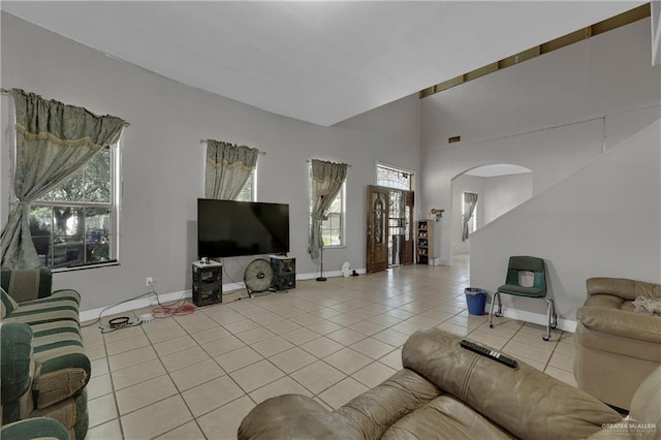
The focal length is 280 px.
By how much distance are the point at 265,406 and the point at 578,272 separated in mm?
3825

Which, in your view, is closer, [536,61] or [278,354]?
[278,354]

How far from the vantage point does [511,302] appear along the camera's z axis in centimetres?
373

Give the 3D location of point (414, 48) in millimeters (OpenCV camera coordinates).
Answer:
(1003, -2049, 3391)

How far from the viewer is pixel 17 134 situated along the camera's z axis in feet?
9.95

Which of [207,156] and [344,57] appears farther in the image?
[207,156]

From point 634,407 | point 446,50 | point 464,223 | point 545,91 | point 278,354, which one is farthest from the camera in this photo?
point 464,223

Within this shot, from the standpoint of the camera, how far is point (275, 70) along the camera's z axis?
3906mm

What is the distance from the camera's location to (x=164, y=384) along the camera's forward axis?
2211 millimetres

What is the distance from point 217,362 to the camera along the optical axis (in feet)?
8.38

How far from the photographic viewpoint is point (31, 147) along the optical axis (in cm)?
309

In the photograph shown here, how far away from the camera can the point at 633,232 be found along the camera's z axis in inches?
116

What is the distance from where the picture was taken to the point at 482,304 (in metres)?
3.85

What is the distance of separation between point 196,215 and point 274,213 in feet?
4.06

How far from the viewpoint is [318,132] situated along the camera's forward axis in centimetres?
606

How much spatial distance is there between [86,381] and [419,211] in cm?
804

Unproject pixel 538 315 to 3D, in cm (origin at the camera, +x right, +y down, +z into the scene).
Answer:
(257, 118, 351)

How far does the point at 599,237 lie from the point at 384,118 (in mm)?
5192

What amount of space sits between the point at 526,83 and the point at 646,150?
437 cm

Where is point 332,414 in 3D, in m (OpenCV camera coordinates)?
(0.01, 0.66, 0.96)

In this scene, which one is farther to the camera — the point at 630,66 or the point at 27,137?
the point at 630,66

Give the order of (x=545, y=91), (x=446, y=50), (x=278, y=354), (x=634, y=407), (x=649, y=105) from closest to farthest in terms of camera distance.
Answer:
(x=634, y=407) → (x=278, y=354) → (x=446, y=50) → (x=649, y=105) → (x=545, y=91)

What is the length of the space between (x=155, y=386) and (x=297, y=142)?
460 centimetres
